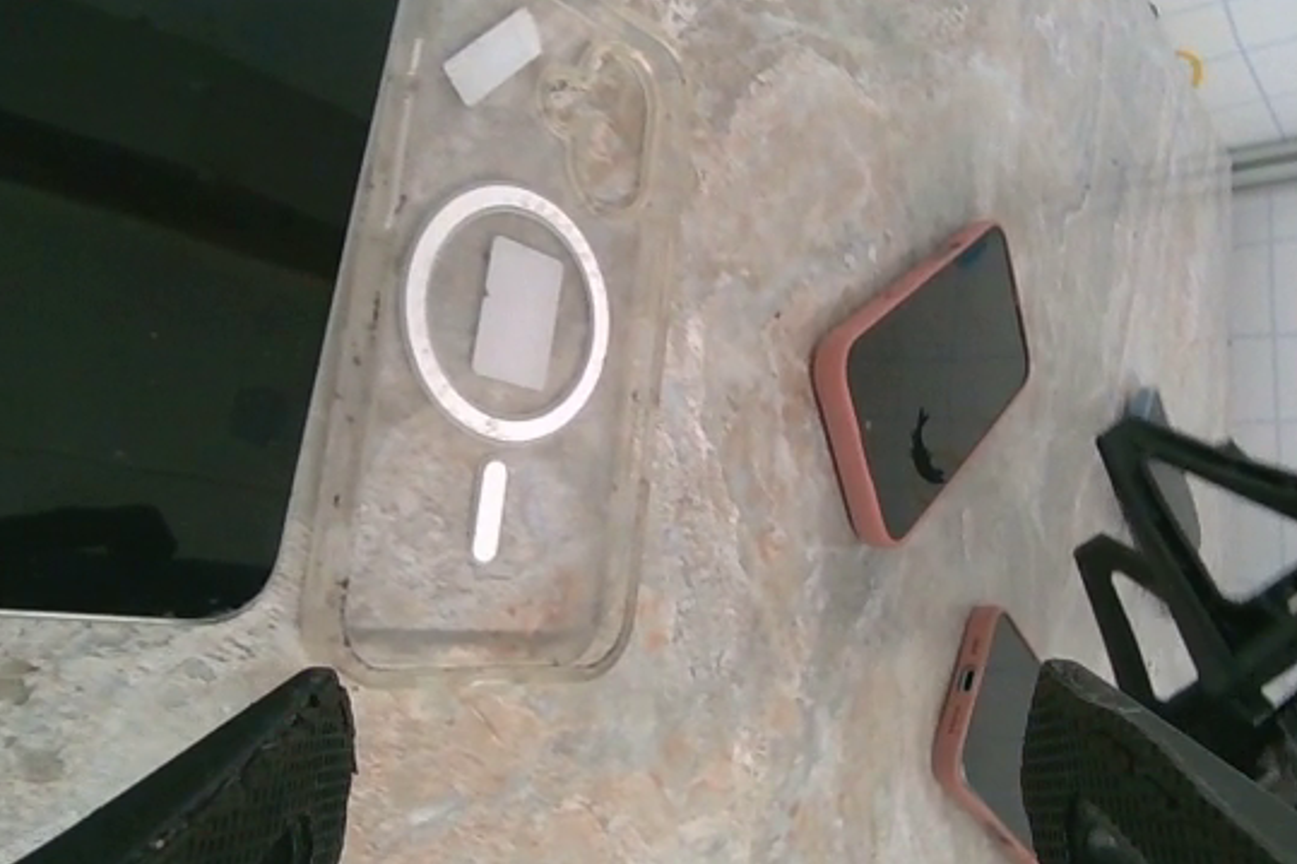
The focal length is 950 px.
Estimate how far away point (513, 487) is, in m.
0.202
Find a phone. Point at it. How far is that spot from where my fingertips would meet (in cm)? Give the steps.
Where the fingertips would meet: pixel (689, 716), depth ≈ 9.6 cm
Phone: pixel (980, 730), depth ≈ 34.9 cm
Forward = object depth - fingertip depth = 34.9 - 9.6 = 25.3 cm
Right of the fingertips ≈ 11.2 cm
Down from the fingertips ≈ 9.3 cm
Distance = √(forward² + right² + down²) = √(25.3² + 11.2² + 9.3²) = 29.2 cm
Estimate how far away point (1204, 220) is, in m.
0.708
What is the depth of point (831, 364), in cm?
28.5
